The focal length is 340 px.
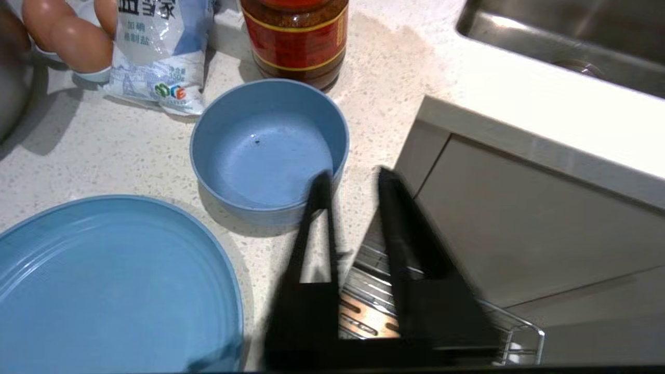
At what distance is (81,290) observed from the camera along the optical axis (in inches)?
9.88

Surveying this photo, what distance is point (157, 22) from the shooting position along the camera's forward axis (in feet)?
0.93

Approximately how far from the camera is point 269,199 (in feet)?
0.93

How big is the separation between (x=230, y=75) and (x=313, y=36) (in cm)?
12.8

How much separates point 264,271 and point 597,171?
326 mm

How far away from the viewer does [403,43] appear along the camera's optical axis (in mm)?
359

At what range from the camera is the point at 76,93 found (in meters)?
0.33

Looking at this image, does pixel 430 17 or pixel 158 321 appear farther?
pixel 430 17

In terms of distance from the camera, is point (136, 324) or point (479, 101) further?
point (479, 101)

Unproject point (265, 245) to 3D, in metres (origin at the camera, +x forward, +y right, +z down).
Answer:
(0.270, -0.055, 0.044)

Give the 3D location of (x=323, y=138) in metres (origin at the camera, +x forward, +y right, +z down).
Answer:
(0.300, -0.008, -0.047)

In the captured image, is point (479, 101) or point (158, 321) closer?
point (158, 321)

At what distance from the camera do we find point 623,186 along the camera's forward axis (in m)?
0.32

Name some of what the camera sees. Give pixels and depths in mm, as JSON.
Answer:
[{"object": "eggs", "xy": [62, 31], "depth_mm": 289}]

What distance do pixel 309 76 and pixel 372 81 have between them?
7.4 centimetres

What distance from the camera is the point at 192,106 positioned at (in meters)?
0.31

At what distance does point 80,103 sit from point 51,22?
0.233 feet

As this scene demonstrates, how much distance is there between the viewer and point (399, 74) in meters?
0.35
